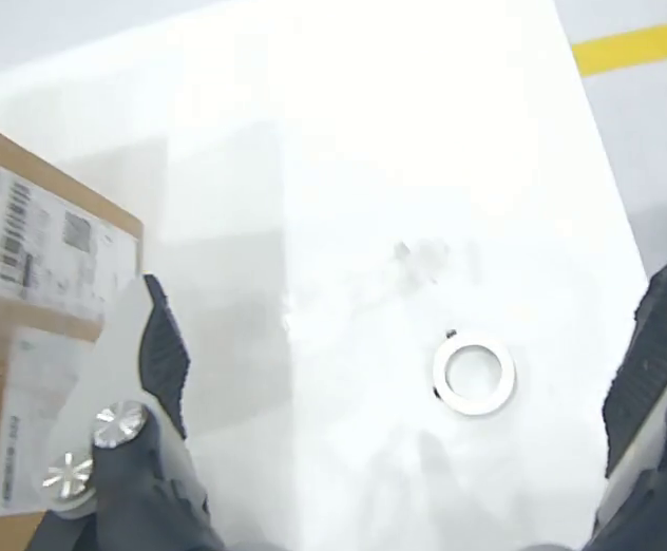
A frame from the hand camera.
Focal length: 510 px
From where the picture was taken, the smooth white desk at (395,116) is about 0.395 metres away.
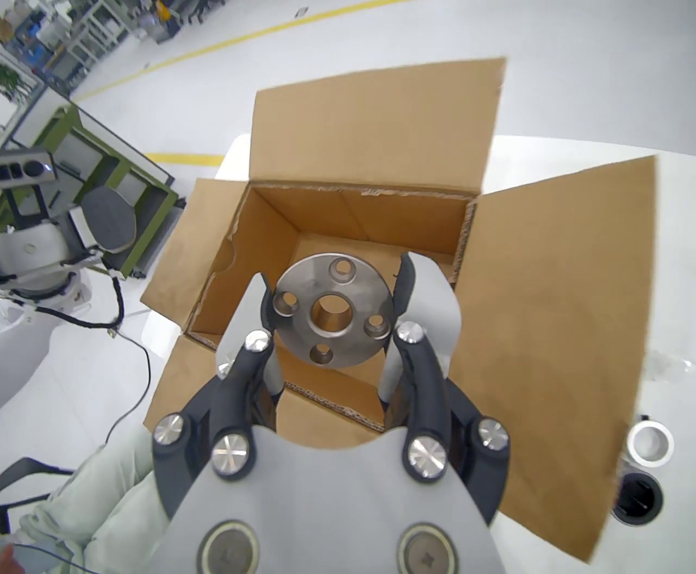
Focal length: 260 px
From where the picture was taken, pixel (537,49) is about 1.133 metres away.
